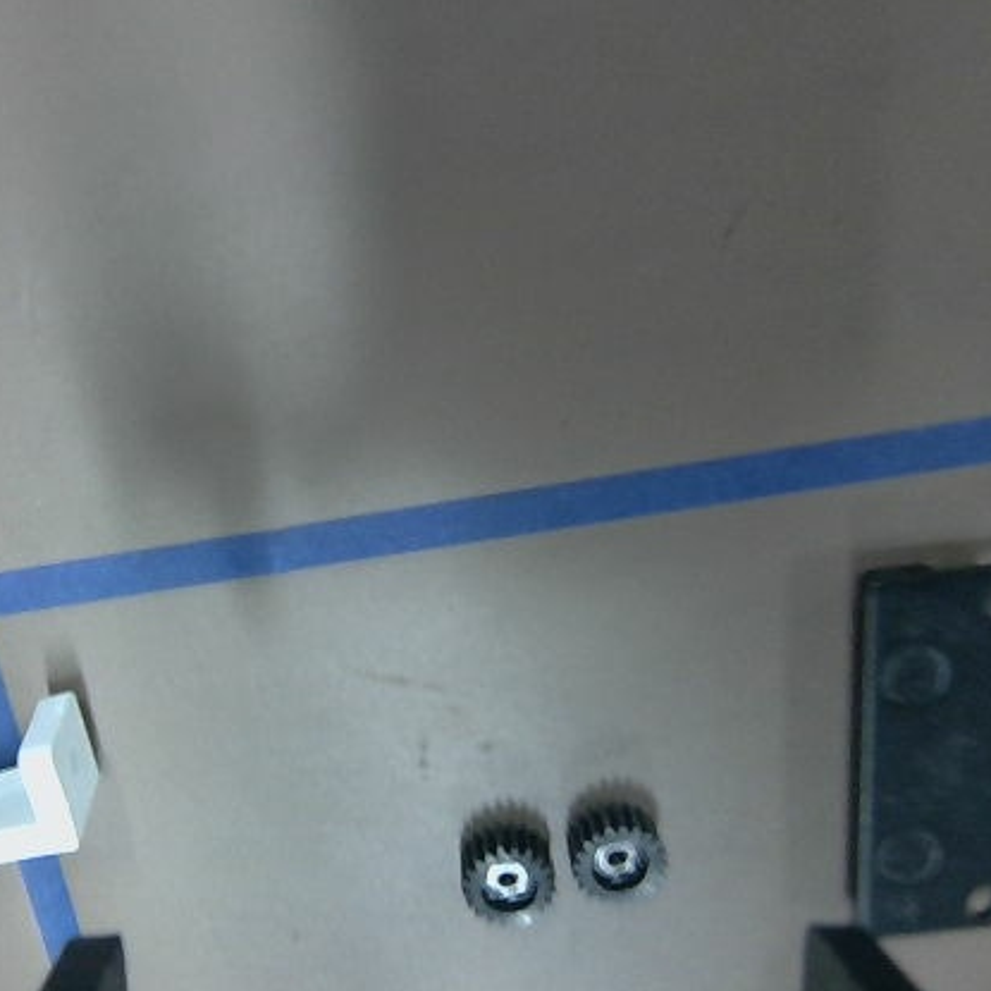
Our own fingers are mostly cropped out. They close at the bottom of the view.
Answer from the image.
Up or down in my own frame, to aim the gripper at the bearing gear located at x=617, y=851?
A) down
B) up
A
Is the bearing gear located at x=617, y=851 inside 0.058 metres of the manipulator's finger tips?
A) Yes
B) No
B
